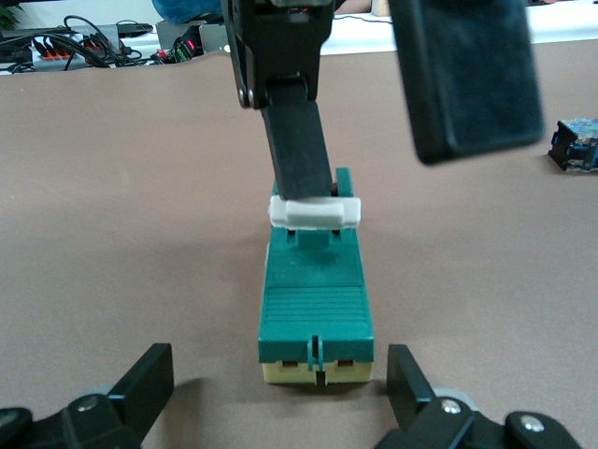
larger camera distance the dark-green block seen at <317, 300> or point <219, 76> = Point <219, 76>.
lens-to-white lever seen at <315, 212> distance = 14.9 centimetres.
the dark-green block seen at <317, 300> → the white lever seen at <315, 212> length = 3.6 centimetres.
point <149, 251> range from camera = 22.5 centimetres.
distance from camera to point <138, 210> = 26.5 centimetres.
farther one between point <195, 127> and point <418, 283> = Point <195, 127>.
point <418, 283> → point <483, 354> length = 4.8 centimetres.
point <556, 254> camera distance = 20.5 centimetres.
